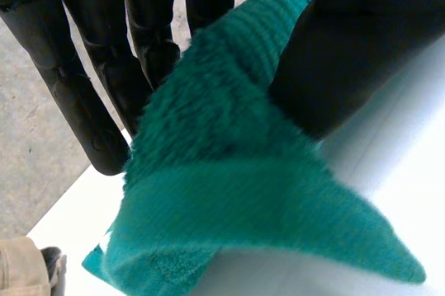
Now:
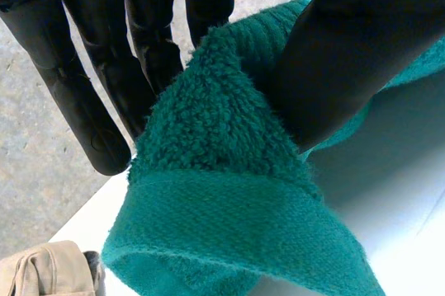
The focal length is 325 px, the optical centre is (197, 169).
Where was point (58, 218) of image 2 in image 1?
[27, 219]
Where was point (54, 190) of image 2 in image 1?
[22, 191]
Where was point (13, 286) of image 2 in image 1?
out of view
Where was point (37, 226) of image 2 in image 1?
[6, 228]
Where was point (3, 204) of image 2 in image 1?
out of view
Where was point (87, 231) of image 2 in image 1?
[54, 229]
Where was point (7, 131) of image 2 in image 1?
out of view
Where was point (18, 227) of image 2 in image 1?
out of view
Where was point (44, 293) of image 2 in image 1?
out of view
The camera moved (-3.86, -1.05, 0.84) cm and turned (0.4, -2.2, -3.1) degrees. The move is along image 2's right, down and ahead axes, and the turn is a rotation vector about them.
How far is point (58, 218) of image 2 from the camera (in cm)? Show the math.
Same point in image 1: (27, 219)
Lens distortion: small
Without the rotation = (27, 219) rotated by (-0.4, 2.2, 3.1) degrees = (40, 212)
Shift in x = 40 - 58 = -18 px
Pixels from centre = 40 - 197 = -157 px
Depth = (focal length × move right - pixels from centre × move ahead) / shift = (325 × (-3.86) - (-157) × 0.84) / (-18) = (-1254.5 - (-131.88)) / (-18) = -1122.62 / (-18) = 62.4 cm
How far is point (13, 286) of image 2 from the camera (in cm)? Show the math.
Same point in image 1: out of view, so can't triangulate
Depth ≈ 28.0 cm
